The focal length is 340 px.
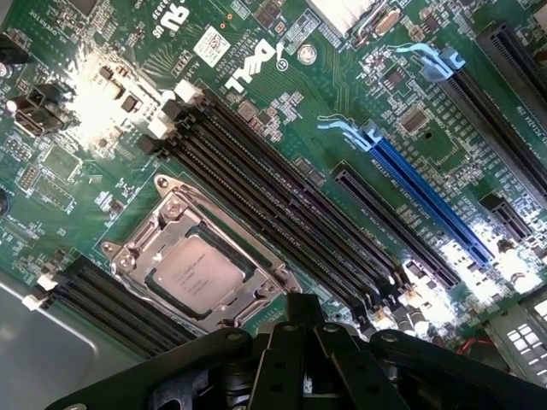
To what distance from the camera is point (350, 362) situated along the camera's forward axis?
3.34 inches

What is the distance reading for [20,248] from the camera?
19.7 cm

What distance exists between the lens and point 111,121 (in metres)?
0.16

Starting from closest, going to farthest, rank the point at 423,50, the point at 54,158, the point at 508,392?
the point at 508,392
the point at 423,50
the point at 54,158

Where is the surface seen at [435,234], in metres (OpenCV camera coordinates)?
(0.084, 0.013, 0.174)

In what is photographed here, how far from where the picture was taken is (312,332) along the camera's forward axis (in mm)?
114

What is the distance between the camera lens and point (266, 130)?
0.517ft

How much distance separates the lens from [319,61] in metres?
0.14

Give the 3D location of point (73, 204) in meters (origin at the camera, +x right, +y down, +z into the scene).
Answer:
(-0.108, -0.002, 0.182)

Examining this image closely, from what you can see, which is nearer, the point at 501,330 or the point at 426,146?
the point at 426,146

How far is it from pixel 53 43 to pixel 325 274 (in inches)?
6.72

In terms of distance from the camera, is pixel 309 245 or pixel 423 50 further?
pixel 309 245

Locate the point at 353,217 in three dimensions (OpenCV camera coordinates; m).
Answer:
(0.041, 0.004, 0.173)

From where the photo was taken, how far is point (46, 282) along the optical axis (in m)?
0.18

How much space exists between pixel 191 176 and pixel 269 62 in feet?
0.22

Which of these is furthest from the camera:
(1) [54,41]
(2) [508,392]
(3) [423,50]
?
(1) [54,41]

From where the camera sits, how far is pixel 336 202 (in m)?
0.17

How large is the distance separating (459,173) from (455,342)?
108 millimetres

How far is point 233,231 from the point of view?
178 millimetres

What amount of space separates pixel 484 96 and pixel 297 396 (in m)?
0.13

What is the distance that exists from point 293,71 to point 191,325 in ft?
0.51

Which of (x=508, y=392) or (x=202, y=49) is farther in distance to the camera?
(x=202, y=49)
